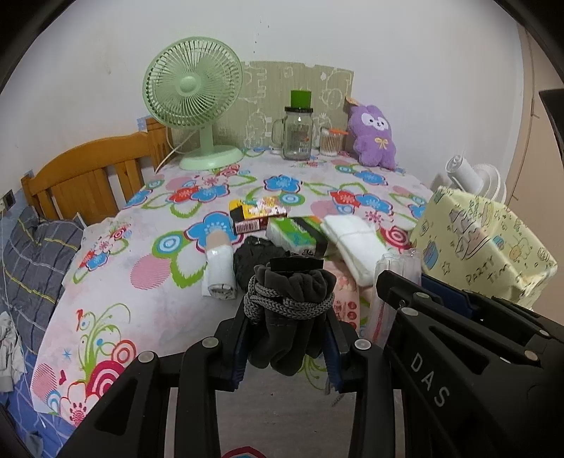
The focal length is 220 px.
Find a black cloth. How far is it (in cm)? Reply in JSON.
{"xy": [255, 252], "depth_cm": 20.6}
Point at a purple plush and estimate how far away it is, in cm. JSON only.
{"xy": [374, 147], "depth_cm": 51.2}
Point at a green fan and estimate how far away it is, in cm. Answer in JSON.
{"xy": [192, 81], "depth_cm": 30.1}
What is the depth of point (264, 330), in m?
0.093
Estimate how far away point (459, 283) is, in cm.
16.2
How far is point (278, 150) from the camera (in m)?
0.605
